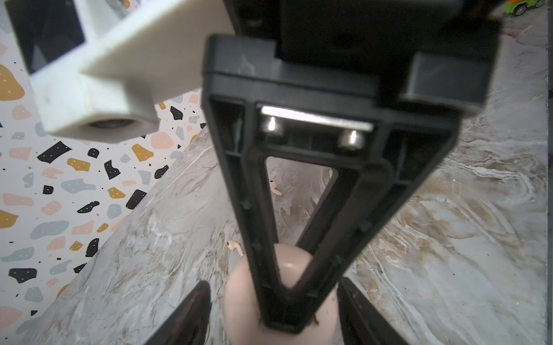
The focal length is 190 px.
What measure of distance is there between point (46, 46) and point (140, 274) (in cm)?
41.3

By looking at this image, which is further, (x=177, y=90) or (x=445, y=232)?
(x=445, y=232)

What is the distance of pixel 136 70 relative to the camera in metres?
0.07

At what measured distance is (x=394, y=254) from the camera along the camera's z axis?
0.685 ft

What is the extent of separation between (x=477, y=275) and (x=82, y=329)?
1.960ft

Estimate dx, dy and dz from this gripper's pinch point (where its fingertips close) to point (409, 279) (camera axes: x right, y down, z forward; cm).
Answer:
(13.6, 3.9, 9.7)

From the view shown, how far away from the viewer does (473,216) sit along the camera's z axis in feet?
0.65

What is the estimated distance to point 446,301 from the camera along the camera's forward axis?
171 millimetres

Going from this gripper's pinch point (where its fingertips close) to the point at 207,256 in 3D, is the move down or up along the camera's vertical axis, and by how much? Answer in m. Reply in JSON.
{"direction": "down", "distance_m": 0.065}

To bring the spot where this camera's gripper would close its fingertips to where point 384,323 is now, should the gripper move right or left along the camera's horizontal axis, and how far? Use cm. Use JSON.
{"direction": "right", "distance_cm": 4.0}

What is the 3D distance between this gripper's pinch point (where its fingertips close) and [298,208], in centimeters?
20.8

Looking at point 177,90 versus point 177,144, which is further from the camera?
point 177,144

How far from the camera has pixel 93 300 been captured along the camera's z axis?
1.297 ft

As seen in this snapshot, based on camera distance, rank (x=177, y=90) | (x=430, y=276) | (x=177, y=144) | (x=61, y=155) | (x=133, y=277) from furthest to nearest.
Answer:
(x=177, y=144) → (x=61, y=155) → (x=133, y=277) → (x=430, y=276) → (x=177, y=90)

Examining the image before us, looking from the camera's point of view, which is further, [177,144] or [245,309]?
[177,144]

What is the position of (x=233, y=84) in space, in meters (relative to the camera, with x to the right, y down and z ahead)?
(-0.009, -0.022, 0.046)

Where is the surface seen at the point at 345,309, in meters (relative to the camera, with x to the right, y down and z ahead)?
(0.033, 0.055, 0.089)

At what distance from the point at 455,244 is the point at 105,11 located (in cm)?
29.0

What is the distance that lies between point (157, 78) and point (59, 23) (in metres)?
0.03

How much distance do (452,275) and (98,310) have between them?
55.8 centimetres

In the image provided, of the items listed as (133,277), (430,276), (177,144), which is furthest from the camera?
(177,144)

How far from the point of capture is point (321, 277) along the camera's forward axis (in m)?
0.07

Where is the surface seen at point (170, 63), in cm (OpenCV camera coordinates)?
(-3.9, -4.2, 7.4)

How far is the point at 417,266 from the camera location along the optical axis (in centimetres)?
19.4

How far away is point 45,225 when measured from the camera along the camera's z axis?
0.45 metres

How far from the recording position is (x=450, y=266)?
0.18 meters

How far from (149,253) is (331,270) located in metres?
0.45
